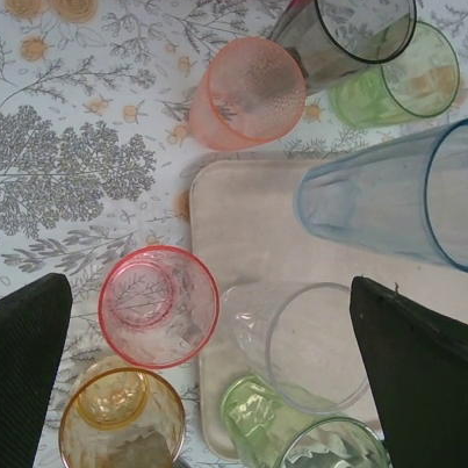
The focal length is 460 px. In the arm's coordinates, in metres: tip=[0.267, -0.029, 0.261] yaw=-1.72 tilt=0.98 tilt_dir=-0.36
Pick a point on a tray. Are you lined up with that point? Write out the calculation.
Tray: pixel (249, 237)
Going straight down, the gripper lands at: (124, 271)
Error right in the image ≈ 0.115 m
Error up in the image ≈ 0.030 m
Image right, in the arm's axes = (cos(yaw), sin(yaw)) = (cos(-1.72), sin(-1.72)) = (-0.149, -0.989)
Image up, in the arm's axes = (-sin(yaw), cos(yaw)) = (0.989, -0.149)
Move = error right · image right + error up · image up = 0.115 · (-0.149, -0.989) + 0.030 · (0.989, -0.149) = (0.013, -0.118) m
Goal = tip + move = (0.267, -0.029) + (0.013, -0.118) = (0.280, -0.147) m
Distance to move = √(0.013² + (-0.118)²) = 0.119 m
Lined up (within 0.02 m)? 0.119 ≥ 0.02, so no
